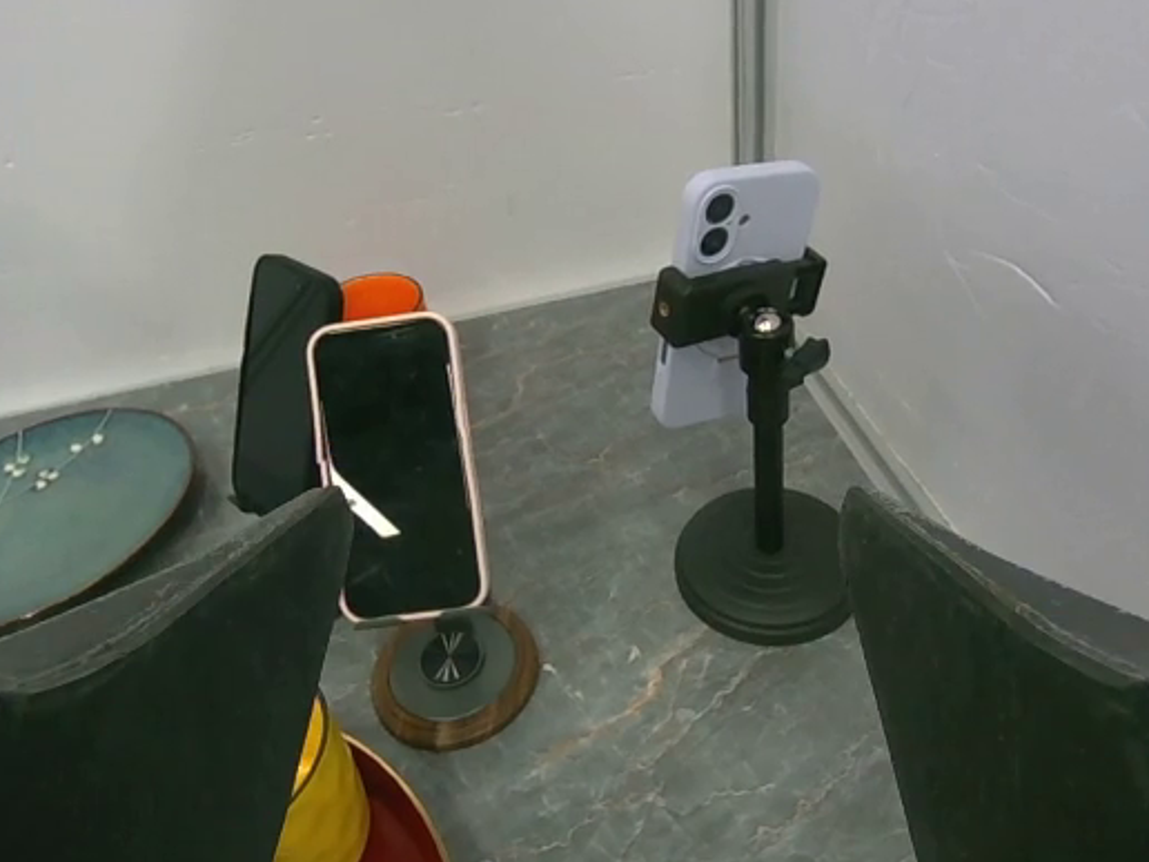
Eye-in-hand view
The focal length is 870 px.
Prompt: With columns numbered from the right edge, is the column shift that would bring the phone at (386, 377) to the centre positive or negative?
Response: Negative

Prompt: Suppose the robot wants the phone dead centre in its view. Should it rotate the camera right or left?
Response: Left

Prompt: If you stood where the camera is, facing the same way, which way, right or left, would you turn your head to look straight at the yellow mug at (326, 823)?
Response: Left

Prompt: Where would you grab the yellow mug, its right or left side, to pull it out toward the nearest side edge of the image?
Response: Left

